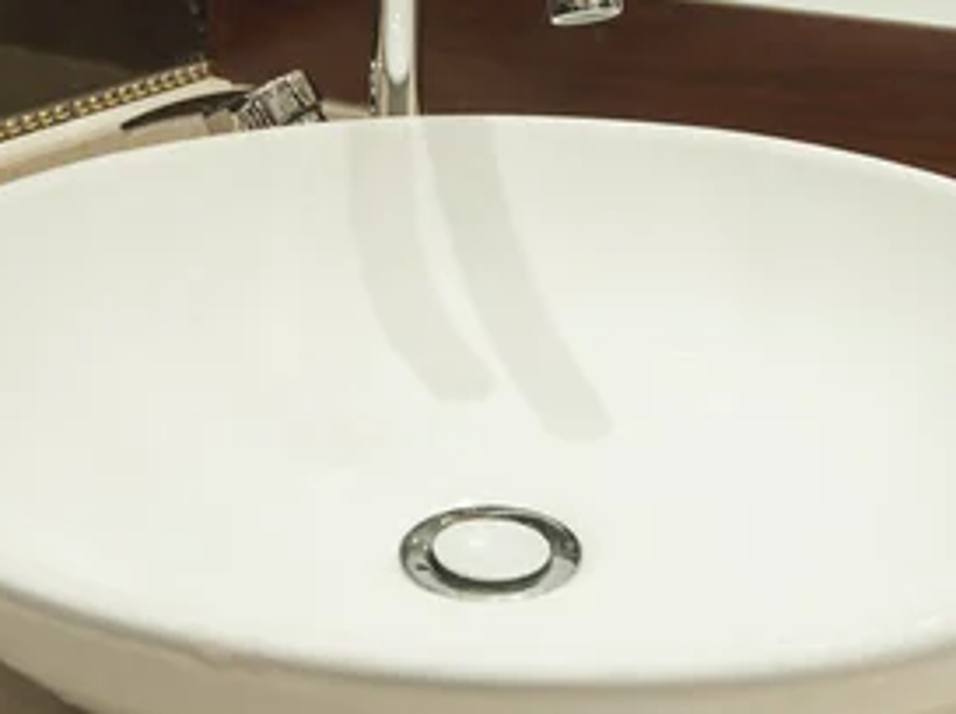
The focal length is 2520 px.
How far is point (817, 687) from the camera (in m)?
0.61
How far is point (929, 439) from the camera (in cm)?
81.6
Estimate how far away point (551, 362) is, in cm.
89.9
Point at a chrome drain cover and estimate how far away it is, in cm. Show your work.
Pixel: (492, 554)
Endpoints: (404, 554), (583, 551)
Span in the image = √((583 - 404)² + (554 - 551)²) = 179 px
True span ≈ 5.8 cm
Depth = focal length × true span / span in the image = 2520 × 5.8 / 179 = 81.7 cm
